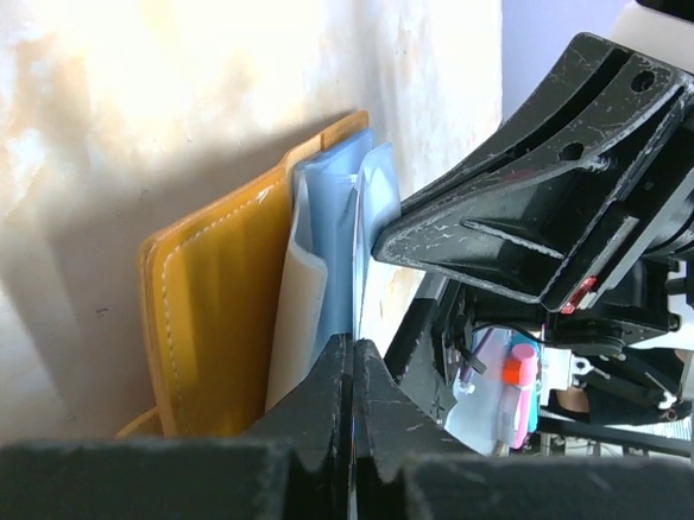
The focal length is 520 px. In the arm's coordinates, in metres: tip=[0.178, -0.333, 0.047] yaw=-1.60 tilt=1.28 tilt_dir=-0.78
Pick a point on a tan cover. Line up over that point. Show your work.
Tan cover: pixel (212, 322)
Going straight down, the gripper lands at: (249, 341)
Offset right in the picture ≈ -0.036 m
Offset up in the picture ≈ 0.012 m
Picture right, in the arm's axes = (cos(yaw), sin(yaw)) = (cos(-1.60), sin(-1.60)) = (-0.029, -1.000)
Picture up, in the arm's axes = (-sin(yaw), cos(yaw)) = (1.000, -0.029)
Move = offset right × picture right + offset up × picture up = -0.036 × (-0.029, -1.000) + 0.012 × (1.000, -0.029) = (0.013, 0.036) m
New position = tip + move = (0.178, -0.333) + (0.013, 0.036) = (0.191, -0.297) m
Length of the move = √(0.013² + 0.036²) = 0.038 m
Lined up before the move (within 0.02 m)? 0.038 ≥ 0.02, so no
